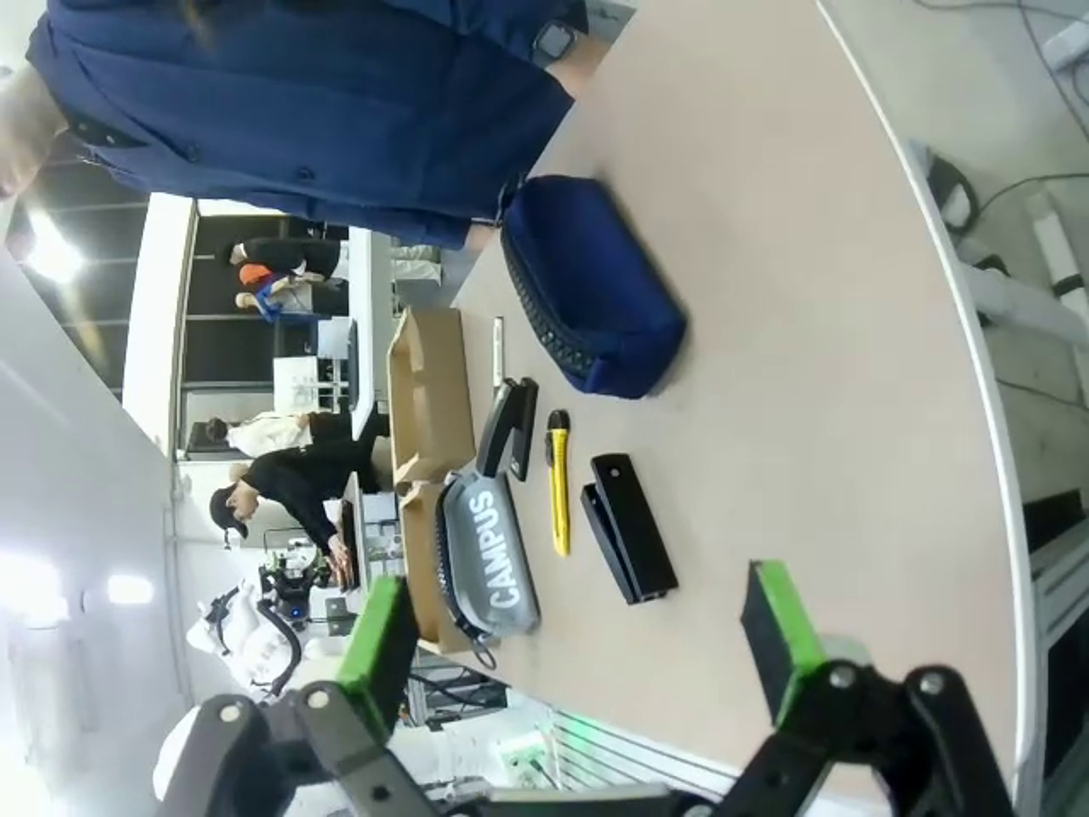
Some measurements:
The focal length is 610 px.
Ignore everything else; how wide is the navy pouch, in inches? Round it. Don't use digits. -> Four inches.
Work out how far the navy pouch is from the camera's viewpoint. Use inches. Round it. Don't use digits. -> Seventeen inches.
